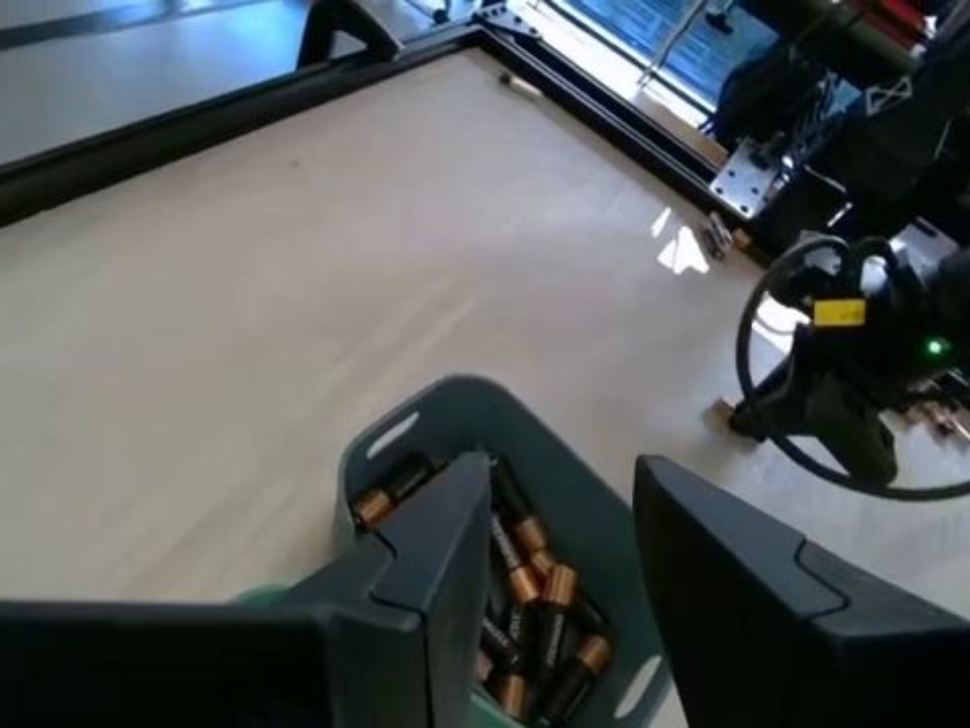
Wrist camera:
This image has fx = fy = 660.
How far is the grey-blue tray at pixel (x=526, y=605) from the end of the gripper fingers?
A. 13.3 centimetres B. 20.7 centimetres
B
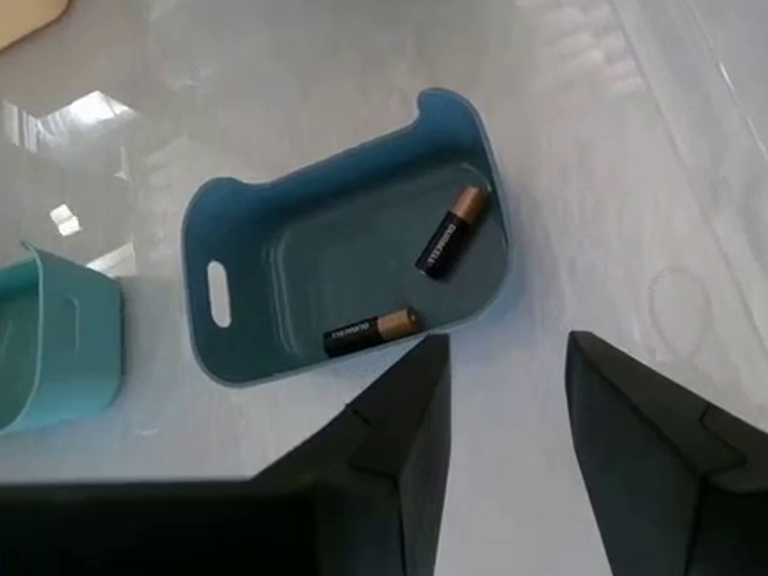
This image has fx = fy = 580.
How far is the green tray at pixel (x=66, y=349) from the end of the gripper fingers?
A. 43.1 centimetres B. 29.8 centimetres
B
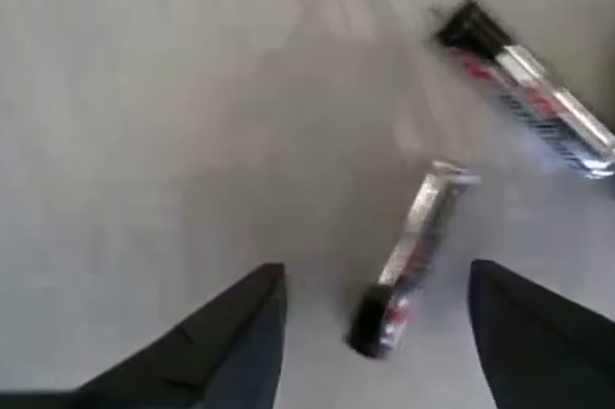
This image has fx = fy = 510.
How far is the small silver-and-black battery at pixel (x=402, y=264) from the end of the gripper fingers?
0.8 centimetres
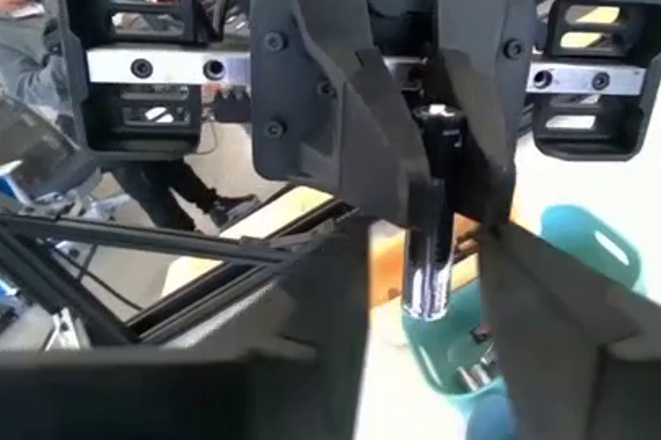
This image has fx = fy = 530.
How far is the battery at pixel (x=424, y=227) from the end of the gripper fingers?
0.4 centimetres
